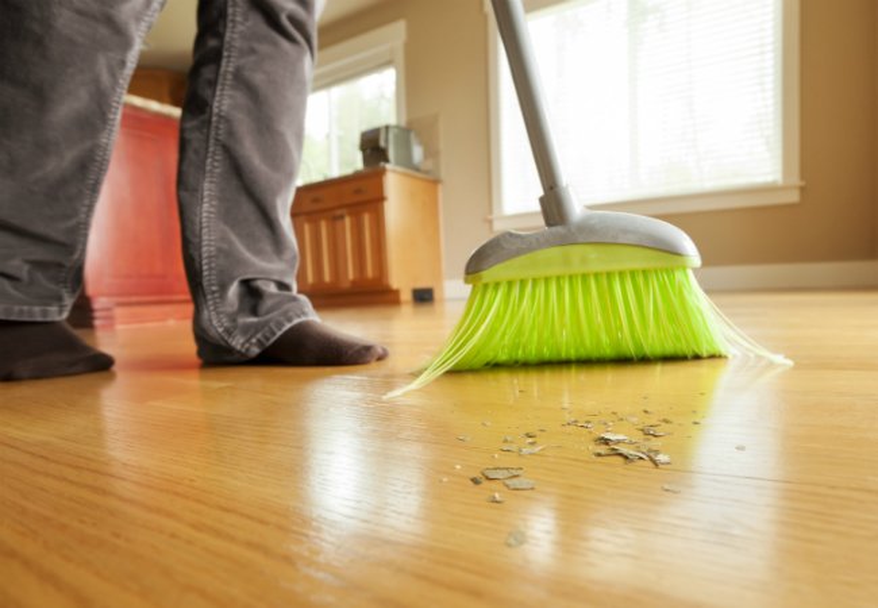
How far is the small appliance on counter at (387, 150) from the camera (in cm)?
330.9
